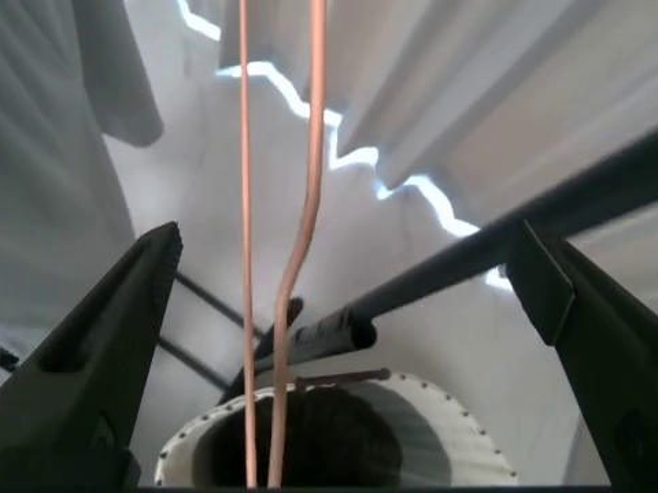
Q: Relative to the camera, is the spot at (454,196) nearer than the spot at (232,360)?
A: no
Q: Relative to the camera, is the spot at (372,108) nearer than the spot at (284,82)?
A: yes
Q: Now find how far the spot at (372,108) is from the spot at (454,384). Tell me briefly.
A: About 0.79 m, straight-line.
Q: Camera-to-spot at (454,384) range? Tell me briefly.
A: That's 1.24 m.
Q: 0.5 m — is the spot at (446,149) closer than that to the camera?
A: no
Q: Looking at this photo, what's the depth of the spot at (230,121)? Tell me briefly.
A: I'd estimate 1.26 m.
